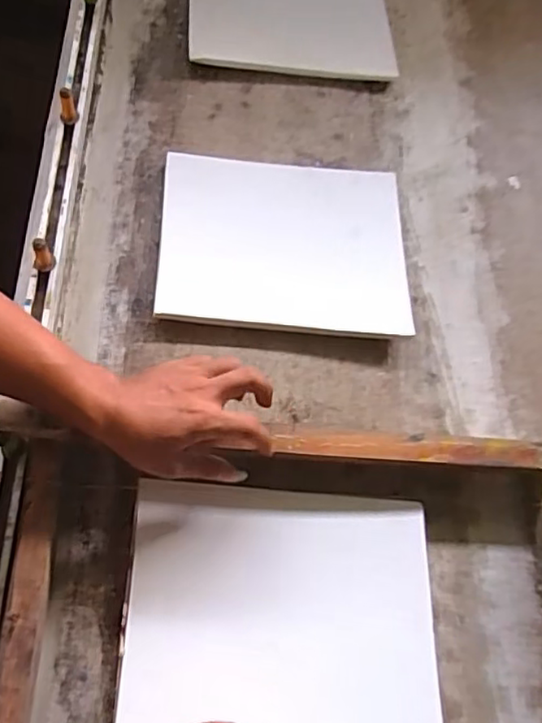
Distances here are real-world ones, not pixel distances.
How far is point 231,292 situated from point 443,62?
445 mm

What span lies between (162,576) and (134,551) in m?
0.034

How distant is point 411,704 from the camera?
56.8cm

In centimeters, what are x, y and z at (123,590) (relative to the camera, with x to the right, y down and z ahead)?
(-13.2, 19.9, 55.5)

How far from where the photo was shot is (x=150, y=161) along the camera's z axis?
0.703m

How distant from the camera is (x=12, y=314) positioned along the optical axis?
1.513ft

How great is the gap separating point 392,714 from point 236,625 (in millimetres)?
146

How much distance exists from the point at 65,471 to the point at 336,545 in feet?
0.853

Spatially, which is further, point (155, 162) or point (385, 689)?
point (155, 162)

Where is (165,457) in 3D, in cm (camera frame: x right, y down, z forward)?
(-9.0, 7.9, 52.3)

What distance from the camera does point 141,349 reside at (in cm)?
63.6

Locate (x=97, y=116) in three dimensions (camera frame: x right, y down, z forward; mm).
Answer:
(-208, -294, 710)

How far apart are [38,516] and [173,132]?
457 millimetres

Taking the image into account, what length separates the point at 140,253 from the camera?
2.188ft

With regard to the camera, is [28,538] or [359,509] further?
[359,509]

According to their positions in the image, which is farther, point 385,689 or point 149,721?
point 385,689

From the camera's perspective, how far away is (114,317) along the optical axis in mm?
642

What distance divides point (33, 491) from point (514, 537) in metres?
0.452

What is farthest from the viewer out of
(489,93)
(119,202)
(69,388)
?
(489,93)

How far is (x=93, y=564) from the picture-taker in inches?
22.18

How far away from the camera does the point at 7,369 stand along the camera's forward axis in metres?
0.468

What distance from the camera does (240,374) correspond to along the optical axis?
0.544 m

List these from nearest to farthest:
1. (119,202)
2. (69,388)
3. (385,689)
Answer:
(69,388), (385,689), (119,202)
